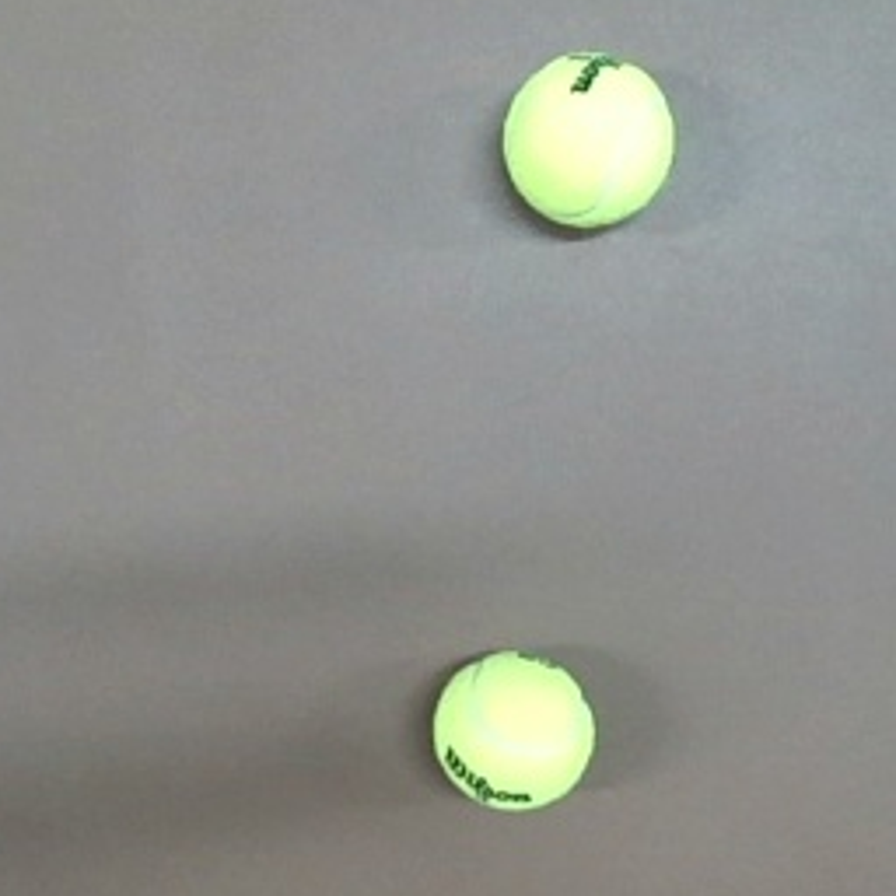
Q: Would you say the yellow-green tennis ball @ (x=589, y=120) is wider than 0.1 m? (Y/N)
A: N
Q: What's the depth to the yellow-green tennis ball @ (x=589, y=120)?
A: Depth: 20.6 in.
